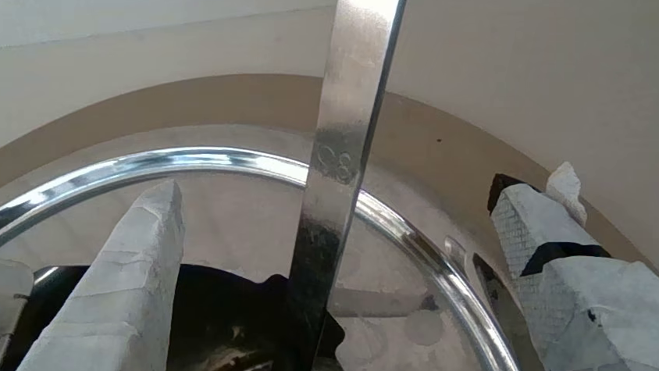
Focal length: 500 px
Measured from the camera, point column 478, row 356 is 127mm away.
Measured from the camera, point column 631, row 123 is 155mm away.
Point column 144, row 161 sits 177mm from the camera.
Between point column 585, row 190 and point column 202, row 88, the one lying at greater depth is point column 202, row 88.
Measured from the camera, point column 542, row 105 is 165mm away.
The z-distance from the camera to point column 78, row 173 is 179mm.
